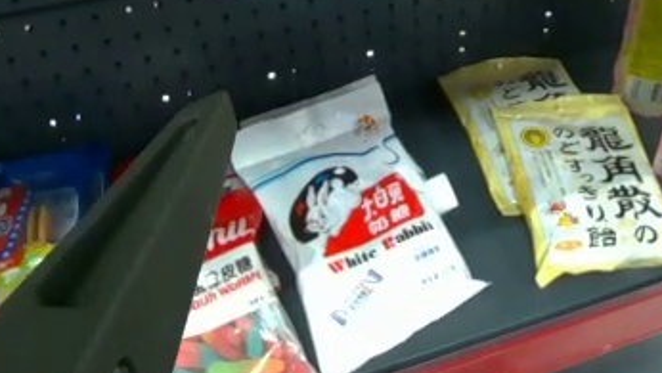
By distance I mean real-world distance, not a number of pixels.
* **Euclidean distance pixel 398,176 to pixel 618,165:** 0.197 m
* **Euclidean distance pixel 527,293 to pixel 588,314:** 0.050 m
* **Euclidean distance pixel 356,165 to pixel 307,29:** 0.142 m
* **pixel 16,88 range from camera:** 0.557 m
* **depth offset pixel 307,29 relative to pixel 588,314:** 0.104 m
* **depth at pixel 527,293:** 0.479 m
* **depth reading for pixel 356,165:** 0.523 m
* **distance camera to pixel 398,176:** 0.511 m
